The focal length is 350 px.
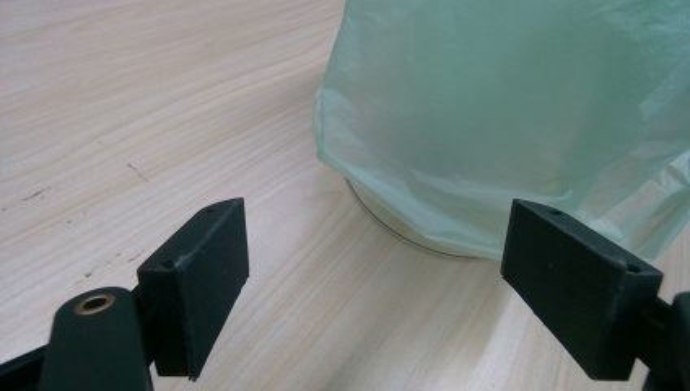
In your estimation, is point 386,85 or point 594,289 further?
point 386,85

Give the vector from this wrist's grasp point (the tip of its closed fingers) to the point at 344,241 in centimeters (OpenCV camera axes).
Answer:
(-1.0, 1.9, 9.0)

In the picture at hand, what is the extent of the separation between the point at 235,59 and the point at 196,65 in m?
0.03

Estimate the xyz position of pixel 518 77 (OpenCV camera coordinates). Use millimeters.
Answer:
(60, -41, 121)

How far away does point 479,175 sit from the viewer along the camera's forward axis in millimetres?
145

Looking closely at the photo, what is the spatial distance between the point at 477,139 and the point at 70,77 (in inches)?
10.70

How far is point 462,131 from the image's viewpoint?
0.452 ft

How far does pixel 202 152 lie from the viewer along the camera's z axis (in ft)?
0.74

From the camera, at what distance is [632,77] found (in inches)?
4.22

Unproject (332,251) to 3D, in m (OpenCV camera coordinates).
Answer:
(-0.007, 0.031, 0.197)

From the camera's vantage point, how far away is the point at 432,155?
14.7 centimetres

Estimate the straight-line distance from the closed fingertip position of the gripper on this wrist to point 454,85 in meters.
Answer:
0.06

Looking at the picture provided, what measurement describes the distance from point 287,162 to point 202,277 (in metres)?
0.17

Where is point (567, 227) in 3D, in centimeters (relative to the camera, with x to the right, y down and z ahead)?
(5.0, 0.7, 7.9)

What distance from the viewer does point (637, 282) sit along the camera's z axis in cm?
6.4

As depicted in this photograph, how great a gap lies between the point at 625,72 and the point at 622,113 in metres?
0.01

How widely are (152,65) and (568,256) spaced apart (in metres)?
0.30

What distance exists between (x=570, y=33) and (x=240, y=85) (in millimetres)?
231

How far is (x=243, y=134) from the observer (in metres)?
0.24

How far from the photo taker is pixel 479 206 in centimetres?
14.5

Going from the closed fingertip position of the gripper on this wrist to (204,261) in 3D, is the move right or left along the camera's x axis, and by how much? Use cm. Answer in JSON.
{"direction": "left", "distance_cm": 3.9}

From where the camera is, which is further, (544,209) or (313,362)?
(313,362)

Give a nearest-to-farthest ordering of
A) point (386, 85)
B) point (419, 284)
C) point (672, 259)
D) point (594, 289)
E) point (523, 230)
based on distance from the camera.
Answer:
1. point (594, 289)
2. point (523, 230)
3. point (386, 85)
4. point (419, 284)
5. point (672, 259)

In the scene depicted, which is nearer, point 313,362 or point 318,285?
point 313,362

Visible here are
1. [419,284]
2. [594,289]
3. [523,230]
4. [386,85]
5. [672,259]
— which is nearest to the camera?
[594,289]

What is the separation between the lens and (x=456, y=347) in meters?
0.18

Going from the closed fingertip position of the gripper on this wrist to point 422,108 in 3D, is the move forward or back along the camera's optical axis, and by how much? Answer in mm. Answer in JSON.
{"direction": "forward", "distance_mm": 25}
